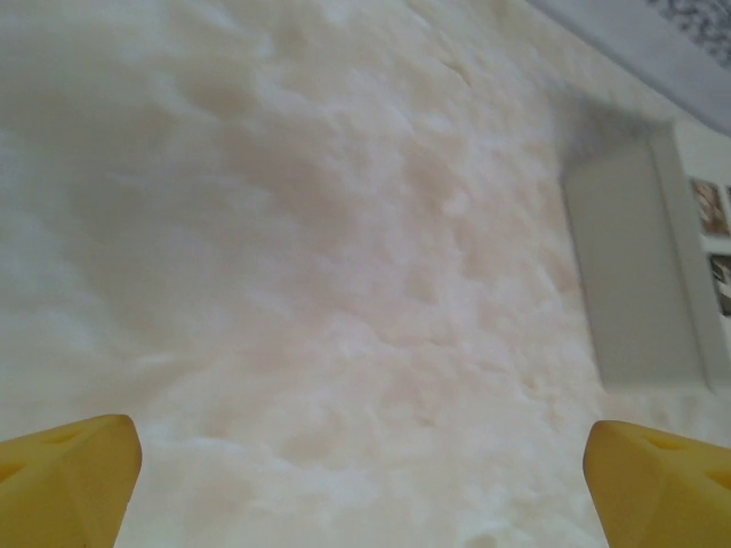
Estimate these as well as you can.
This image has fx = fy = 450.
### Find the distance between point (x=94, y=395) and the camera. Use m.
Roughly 0.167 meters.

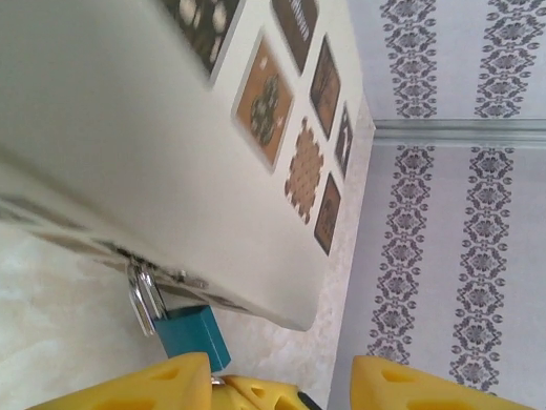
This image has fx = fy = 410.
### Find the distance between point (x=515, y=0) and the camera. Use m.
Roughly 0.514 meters.

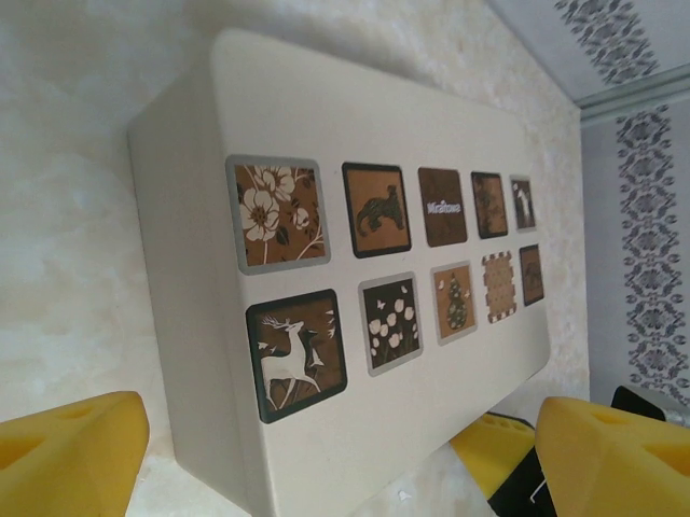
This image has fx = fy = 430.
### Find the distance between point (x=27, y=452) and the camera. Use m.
Roughly 0.071 meters.

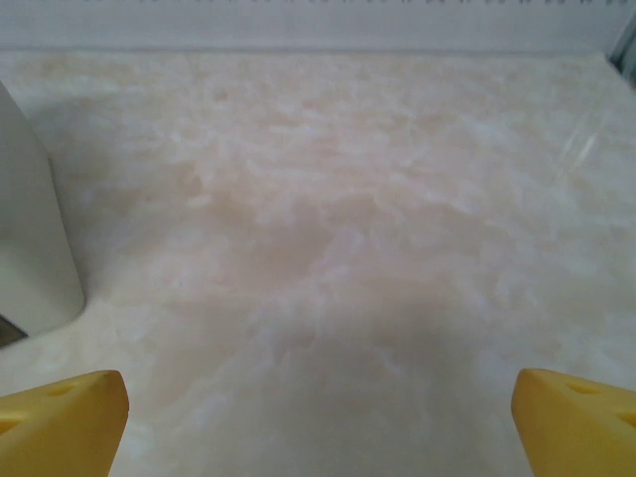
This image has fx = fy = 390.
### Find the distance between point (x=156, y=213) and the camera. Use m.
Roughly 0.258 meters.

